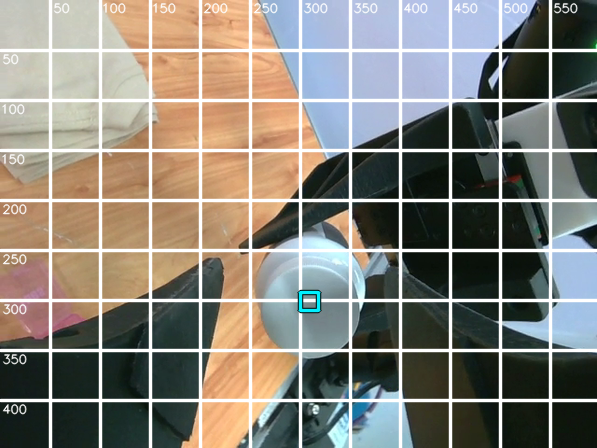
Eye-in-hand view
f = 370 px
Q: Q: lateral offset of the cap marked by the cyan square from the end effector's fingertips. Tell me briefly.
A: My estimate is 0.003 m to the right.
